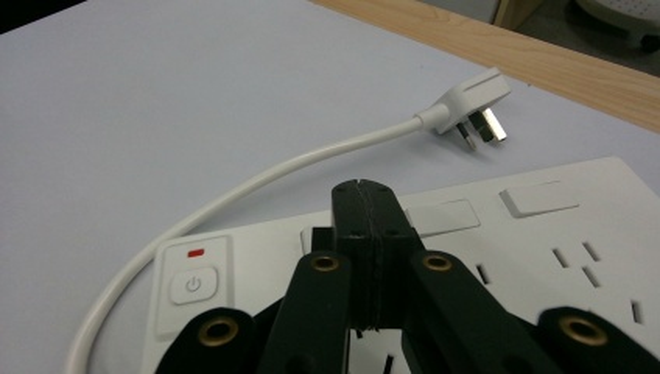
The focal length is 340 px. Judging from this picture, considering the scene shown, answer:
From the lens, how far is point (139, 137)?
222mm

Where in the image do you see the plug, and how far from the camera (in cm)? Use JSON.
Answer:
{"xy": [473, 105], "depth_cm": 17.4}

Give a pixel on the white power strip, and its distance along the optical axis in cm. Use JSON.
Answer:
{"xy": [498, 234], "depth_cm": 13.6}

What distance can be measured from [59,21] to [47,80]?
0.11 meters

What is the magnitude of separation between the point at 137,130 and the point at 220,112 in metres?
0.06

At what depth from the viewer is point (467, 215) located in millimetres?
142

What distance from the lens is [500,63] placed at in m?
0.28

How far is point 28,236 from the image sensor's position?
0.592 feet

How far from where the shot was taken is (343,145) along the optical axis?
17.2 cm

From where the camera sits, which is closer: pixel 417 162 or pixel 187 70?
pixel 417 162

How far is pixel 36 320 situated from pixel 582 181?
25.4 centimetres

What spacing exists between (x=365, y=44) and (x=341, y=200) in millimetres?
216

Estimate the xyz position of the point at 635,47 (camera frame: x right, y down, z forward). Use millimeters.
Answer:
(1174, -532, 1290)

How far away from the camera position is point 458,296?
0.198 feet

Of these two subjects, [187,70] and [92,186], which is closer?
[92,186]

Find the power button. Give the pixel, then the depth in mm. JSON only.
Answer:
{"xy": [192, 284], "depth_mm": 129}

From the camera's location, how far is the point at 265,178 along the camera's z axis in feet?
0.55

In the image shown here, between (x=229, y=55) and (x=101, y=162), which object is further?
(x=229, y=55)

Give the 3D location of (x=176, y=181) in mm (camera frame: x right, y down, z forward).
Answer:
(-89, -3, 197)

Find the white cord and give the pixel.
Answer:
[257,183]

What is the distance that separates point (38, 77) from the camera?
274 millimetres
